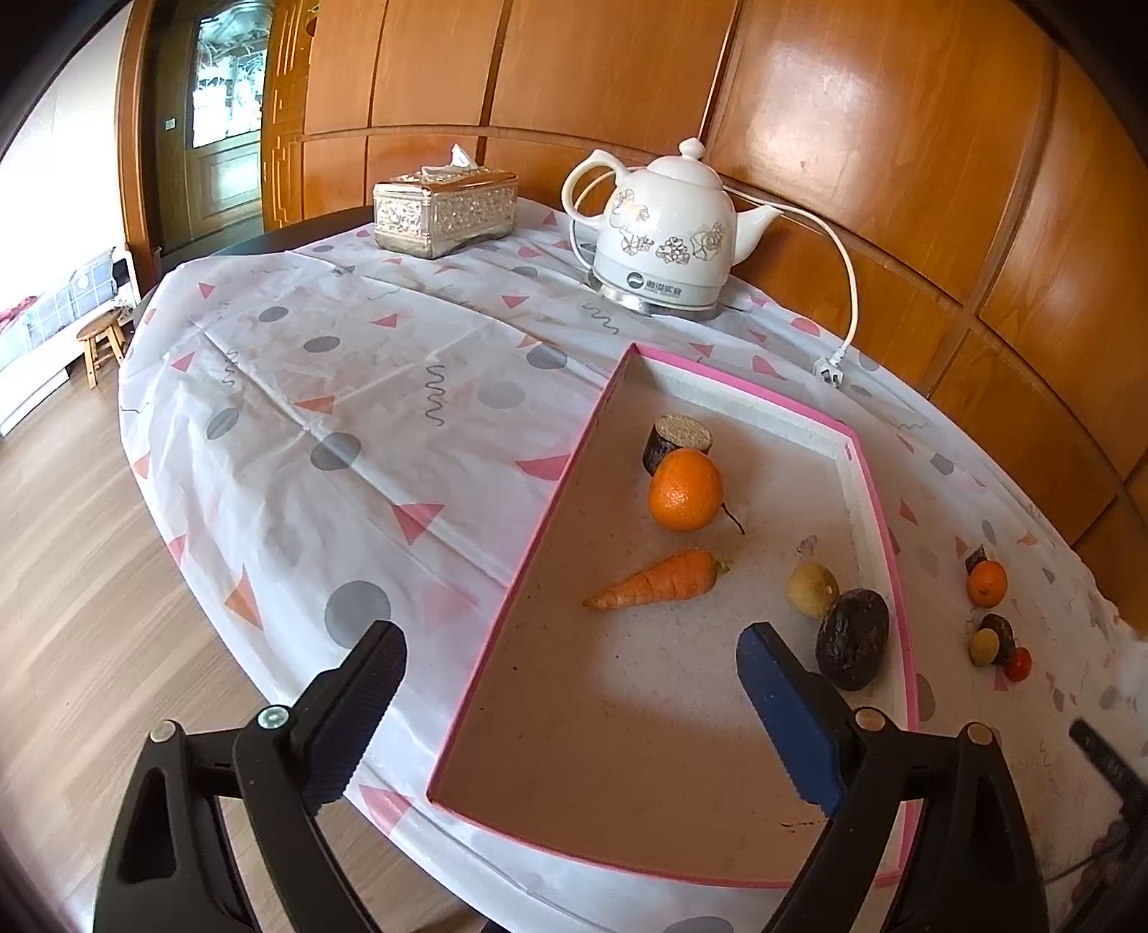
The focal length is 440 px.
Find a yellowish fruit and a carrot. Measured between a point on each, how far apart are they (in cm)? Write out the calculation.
Yellowish fruit: at (811, 591), depth ~ 19.0 cm
Carrot: at (687, 575), depth ~ 18.2 cm
Offset across the image ~ 6.9 cm
Depth offset = 19.0 - 18.2 = 0.8 cm
Total distance = sqrt(offset across the image**2 + depth offset**2) = sqrt(6.9**2 + 0.8**2) = 6.9 cm
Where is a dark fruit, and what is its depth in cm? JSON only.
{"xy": [854, 626], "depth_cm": 16.2}
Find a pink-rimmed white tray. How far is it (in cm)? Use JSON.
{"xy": [611, 740], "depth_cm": 14.8}
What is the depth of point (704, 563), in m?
0.183
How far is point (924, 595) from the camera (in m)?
0.231
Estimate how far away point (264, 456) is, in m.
0.211
